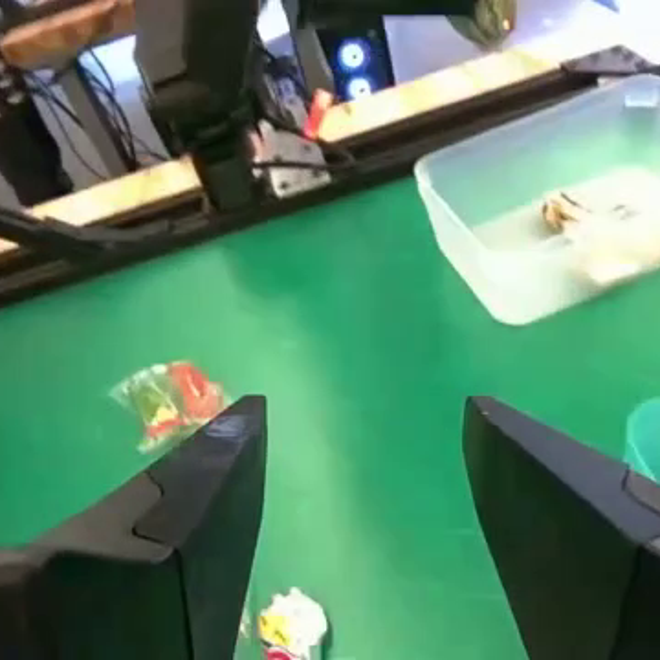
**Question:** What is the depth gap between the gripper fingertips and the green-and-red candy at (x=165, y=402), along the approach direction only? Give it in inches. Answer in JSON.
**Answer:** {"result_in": 9.9}

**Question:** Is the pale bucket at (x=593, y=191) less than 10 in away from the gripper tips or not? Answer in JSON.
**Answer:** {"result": false}

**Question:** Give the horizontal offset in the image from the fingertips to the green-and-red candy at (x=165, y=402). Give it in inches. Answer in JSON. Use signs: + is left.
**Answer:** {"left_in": 4.5}

